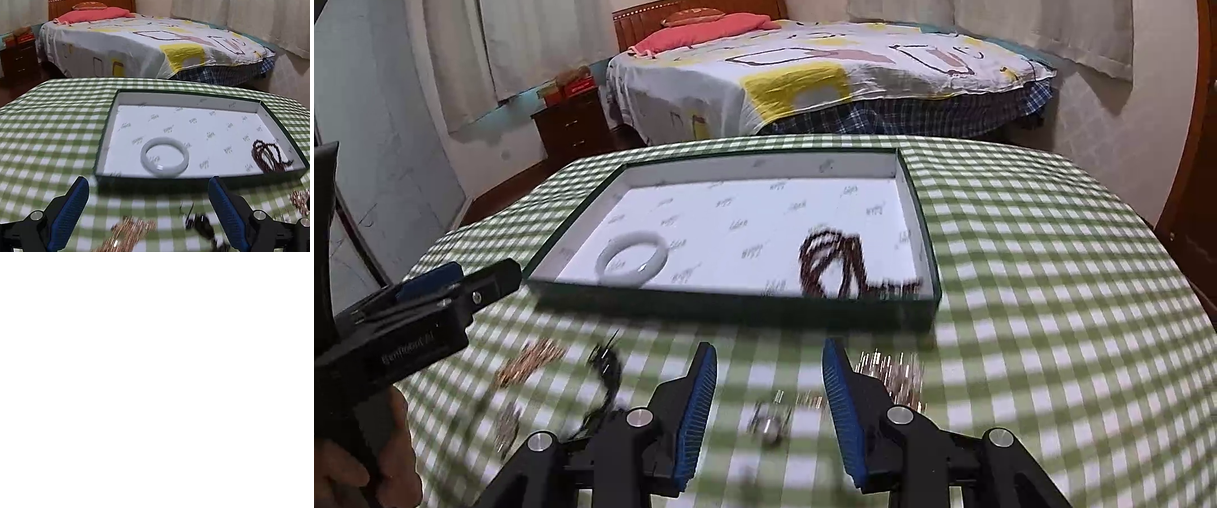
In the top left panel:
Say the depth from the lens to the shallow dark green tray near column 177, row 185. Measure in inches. roughly 7.7 inches
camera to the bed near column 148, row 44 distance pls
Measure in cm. roughly 55.4 centimeters
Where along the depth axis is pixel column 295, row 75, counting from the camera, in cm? roughly 125.5 centimeters
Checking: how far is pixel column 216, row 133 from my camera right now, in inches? roughly 12.2 inches
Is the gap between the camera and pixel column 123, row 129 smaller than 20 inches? yes
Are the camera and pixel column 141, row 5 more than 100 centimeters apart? yes
